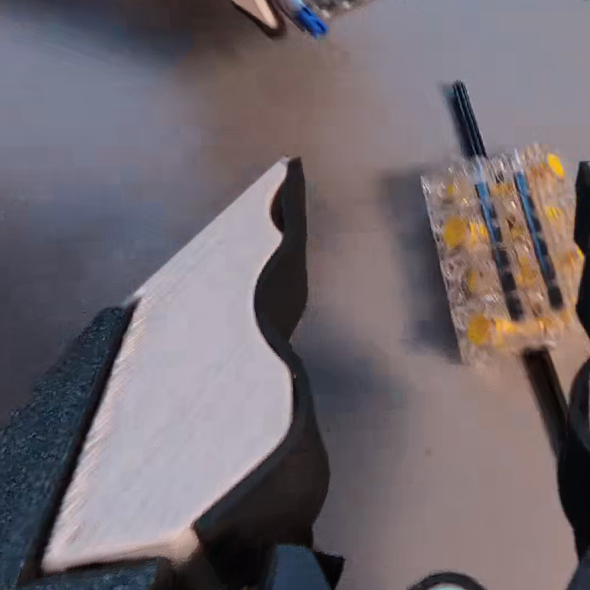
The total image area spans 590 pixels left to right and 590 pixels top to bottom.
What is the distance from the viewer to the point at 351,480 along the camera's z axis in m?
0.188

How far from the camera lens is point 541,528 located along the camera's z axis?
173 millimetres

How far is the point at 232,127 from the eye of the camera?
23.6 centimetres

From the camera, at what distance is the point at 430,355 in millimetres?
195

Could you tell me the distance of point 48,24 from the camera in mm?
266

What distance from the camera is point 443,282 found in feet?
0.660

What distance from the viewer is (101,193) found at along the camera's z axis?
23.5 centimetres
